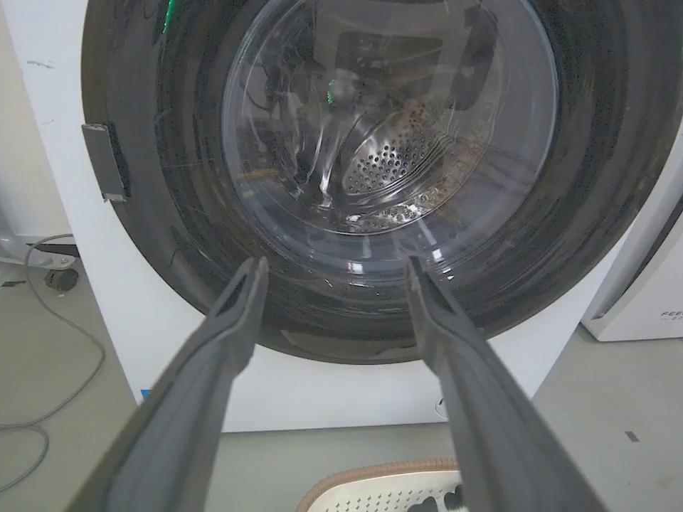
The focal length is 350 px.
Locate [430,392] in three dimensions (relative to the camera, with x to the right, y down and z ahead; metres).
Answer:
(0.132, 0.206, 0.528)

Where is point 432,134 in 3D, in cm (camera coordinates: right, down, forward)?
(9.4, -12.9, 36.2)

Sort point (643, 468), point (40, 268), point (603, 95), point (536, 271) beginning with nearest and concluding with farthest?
point (603, 95), point (536, 271), point (643, 468), point (40, 268)

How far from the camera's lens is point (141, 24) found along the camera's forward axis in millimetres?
229

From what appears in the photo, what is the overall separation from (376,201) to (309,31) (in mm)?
182

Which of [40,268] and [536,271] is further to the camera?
[40,268]

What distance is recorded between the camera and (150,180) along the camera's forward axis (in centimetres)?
28.3

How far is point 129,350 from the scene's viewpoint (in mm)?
426

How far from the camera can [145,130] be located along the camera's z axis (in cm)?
26.5

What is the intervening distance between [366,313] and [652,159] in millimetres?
307

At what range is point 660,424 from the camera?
2.059 ft

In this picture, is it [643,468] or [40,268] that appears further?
[40,268]

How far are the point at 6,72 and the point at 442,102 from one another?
0.88 meters

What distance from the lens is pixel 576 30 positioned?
263mm

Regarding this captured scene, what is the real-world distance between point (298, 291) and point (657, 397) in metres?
0.78

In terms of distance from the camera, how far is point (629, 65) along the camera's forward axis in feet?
0.86

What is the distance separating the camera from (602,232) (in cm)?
33.8

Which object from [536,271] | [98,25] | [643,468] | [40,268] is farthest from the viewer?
[40,268]

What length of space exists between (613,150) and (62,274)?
105.5cm

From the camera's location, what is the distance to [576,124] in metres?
0.30

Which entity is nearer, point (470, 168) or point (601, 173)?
point (601, 173)

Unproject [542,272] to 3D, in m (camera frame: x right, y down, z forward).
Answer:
(0.211, 0.018, 0.366)

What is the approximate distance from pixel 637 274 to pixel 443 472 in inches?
23.89
